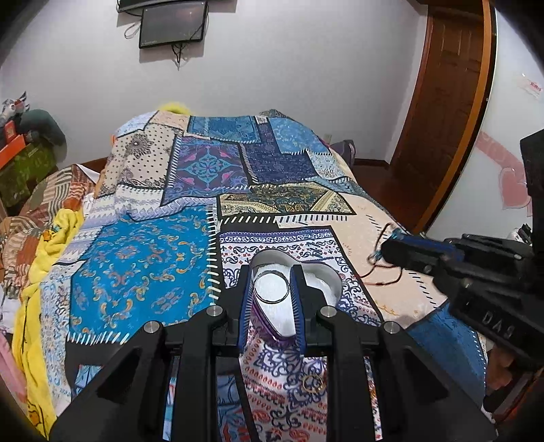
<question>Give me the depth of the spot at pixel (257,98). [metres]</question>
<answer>1.275 metres</answer>
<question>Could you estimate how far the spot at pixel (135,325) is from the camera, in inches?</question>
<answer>6.2 inches</answer>
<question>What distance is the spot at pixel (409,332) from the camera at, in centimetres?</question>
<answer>18.4 centimetres</answer>
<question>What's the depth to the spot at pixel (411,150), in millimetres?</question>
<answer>1632 millimetres</answer>
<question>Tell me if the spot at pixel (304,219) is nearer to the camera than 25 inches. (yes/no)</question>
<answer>yes</answer>
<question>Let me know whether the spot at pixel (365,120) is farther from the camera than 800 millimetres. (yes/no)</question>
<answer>yes</answer>
